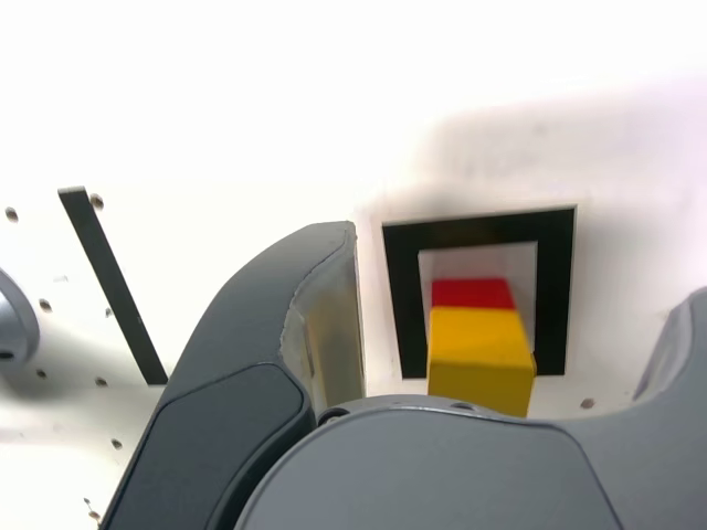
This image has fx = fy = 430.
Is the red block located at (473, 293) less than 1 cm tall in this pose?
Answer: No
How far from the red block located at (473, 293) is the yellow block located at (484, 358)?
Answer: Approx. 5.4 cm
